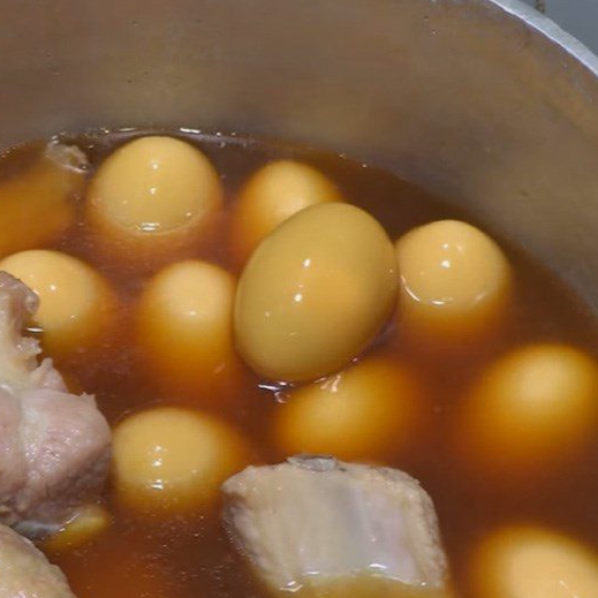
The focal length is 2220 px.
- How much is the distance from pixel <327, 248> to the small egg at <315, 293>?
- 0.014 m
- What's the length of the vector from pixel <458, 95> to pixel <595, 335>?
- 0.082 m
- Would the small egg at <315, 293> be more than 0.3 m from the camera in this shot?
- yes
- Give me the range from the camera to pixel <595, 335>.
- 0.631 m
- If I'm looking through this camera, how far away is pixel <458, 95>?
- 0.650 m
